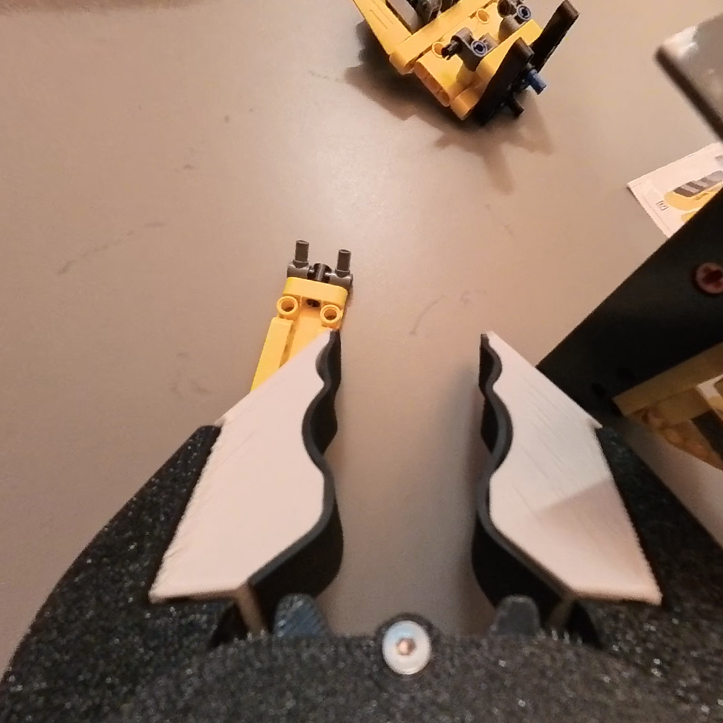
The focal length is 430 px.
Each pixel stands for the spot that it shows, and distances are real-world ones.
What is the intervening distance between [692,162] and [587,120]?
0.183ft

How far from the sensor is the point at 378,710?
4.5cm

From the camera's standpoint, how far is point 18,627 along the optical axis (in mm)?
139

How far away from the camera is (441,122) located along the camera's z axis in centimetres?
20.1

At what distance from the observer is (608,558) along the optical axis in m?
0.061

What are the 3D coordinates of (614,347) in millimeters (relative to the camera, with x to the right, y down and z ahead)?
(73, -4, 113)

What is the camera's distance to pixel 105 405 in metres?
0.160

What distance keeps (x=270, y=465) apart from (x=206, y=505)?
0.013 meters

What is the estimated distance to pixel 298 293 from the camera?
0.164m

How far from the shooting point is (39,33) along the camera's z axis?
0.215m

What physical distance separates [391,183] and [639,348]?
12.8 centimetres

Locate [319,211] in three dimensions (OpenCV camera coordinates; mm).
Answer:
(-16, -63, 186)

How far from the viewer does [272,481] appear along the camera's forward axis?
8.2cm

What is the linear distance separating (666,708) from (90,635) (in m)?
0.071

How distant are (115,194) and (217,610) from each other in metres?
0.179

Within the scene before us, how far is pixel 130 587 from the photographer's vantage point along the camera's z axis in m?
0.066

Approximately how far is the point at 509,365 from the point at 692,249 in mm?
48

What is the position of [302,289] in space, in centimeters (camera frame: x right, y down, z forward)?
(-2.0, -2.7, 16.4)
